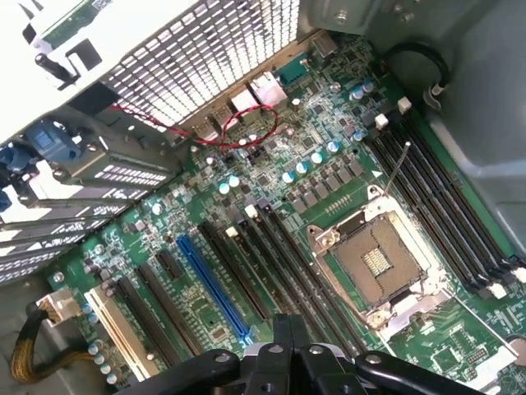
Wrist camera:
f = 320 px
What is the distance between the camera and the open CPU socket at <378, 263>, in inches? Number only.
9.8
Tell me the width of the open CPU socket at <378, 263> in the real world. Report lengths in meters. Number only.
0.077
